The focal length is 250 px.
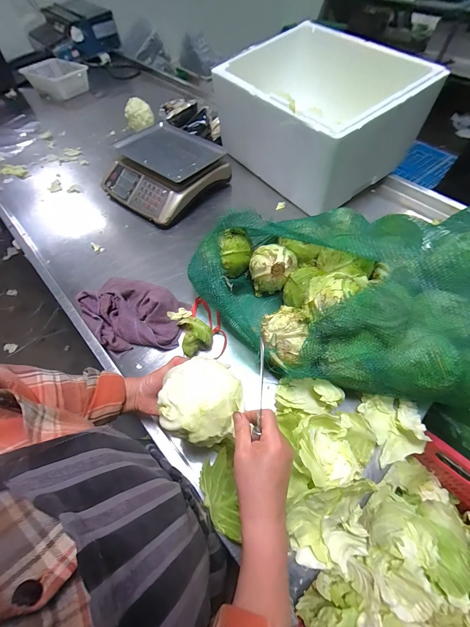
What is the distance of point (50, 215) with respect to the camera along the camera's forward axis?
0.922m

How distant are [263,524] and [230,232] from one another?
22.08 inches

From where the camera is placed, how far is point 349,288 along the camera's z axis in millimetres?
443

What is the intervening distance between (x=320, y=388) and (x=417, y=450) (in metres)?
0.214

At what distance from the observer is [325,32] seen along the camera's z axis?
87.7cm

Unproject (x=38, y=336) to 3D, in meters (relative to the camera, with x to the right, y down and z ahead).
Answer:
(-1.122, 0.139, 1.419)

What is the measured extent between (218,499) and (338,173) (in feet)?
2.766

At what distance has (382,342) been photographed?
45.1 cm

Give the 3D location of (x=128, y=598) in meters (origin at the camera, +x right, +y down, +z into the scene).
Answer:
(-0.070, 0.188, 0.156)

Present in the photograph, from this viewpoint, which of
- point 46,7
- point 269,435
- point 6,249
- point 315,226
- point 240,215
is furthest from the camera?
point 6,249

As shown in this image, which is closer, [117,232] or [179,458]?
[179,458]

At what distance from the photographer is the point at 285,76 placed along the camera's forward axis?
0.974 m

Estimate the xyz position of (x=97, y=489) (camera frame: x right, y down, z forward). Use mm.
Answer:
(-114, 146, 200)

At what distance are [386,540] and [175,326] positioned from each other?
67.1cm

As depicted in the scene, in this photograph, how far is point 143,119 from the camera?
3.569 ft

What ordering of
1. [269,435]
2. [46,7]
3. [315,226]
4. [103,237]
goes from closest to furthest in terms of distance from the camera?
1. [269,435]
2. [315,226]
3. [103,237]
4. [46,7]

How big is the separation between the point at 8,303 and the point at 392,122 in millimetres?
2059

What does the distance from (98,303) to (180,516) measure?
18.96 inches

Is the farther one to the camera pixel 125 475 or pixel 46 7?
pixel 46 7

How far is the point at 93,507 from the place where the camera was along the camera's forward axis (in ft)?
0.613

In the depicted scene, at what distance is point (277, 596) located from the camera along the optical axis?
8.44 inches

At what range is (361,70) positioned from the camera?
3.213 ft
